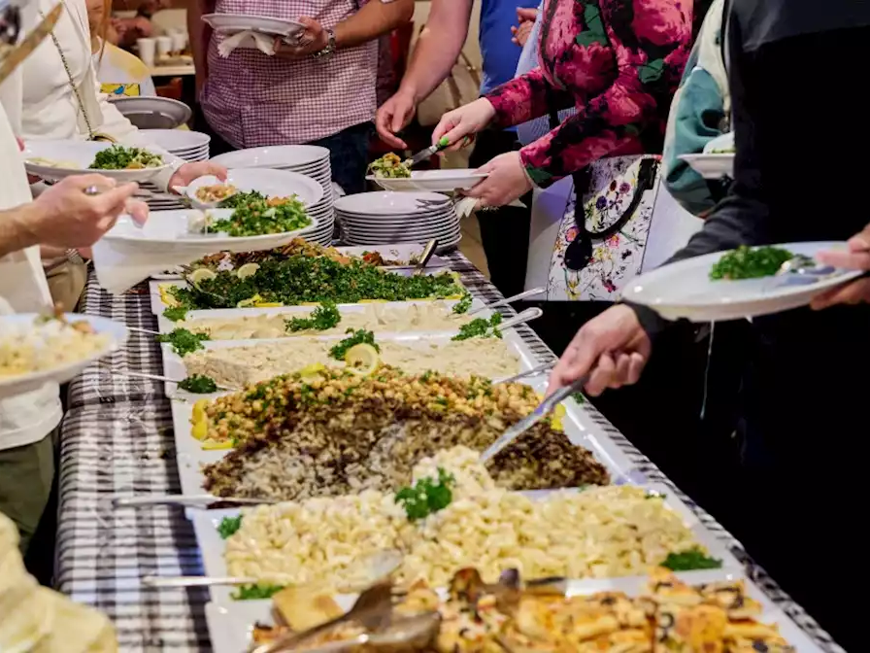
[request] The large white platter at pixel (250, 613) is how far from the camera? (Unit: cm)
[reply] 165.8 cm
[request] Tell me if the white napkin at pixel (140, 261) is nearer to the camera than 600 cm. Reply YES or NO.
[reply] YES
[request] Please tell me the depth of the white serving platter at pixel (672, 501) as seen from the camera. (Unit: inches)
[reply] 73.6 in
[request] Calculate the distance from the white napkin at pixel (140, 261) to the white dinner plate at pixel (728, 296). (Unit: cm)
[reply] 96.5 cm
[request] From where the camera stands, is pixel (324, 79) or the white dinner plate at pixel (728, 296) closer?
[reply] The white dinner plate at pixel (728, 296)
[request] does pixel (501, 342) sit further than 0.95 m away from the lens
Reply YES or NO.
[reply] YES
